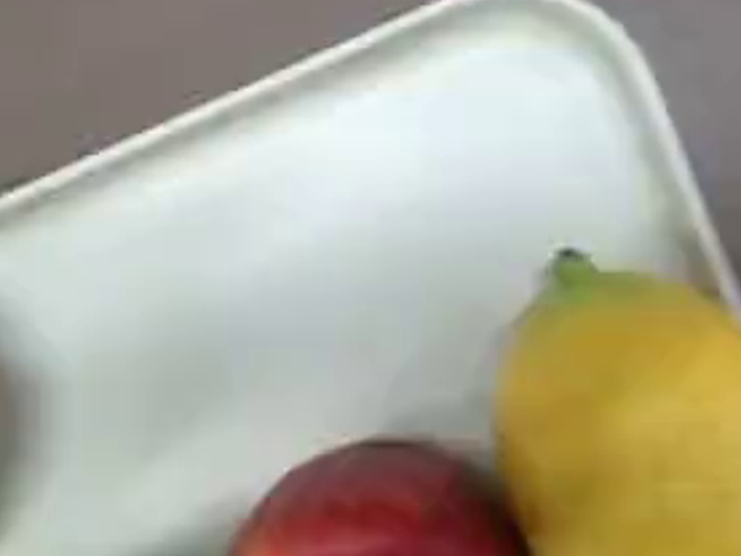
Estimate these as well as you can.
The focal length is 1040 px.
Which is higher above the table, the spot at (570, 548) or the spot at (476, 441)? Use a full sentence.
The one that's higher is the spot at (570, 548).
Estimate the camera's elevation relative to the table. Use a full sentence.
The lens's height over the table is 24.0 centimetres.
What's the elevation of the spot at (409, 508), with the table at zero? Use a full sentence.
Relative to the table, the height of the spot at (409, 508) is 4.6 centimetres.
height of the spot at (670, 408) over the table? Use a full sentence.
Relative to the table, the height of the spot at (670, 408) is 5.9 centimetres.
